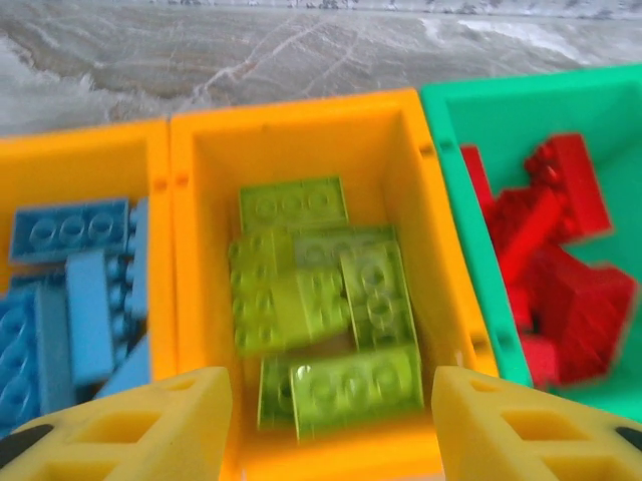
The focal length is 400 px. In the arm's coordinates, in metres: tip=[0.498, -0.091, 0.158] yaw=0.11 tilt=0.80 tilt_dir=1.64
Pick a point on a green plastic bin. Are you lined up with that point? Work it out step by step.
Green plastic bin: at (522, 105)
Going straight down, the gripper lands at: (325, 388)
Gap right in the picture ≈ 0.102 m
Gap up in the picture ≈ 0.136 m
Picture right, in the arm's axes = (cos(yaw), sin(yaw)) = (cos(0.11), sin(0.11)) = (0.994, 0.110)
Picture up, in the arm's axes = (-sin(yaw), cos(yaw)) = (-0.110, 0.994)
Move = gap right · picture right + gap up · picture up = 0.102 · (0.994, 0.110) + 0.136 · (-0.110, 0.994) = (0.086, 0.146) m
Target = tip + move = (0.498, -0.091) + (0.086, 0.146) = (0.584, 0.055) m
Length of the move = √(0.086² + 0.146²) = 0.169 m
Lined up (within 0.02 m)? 0.169 ≥ 0.02, so no
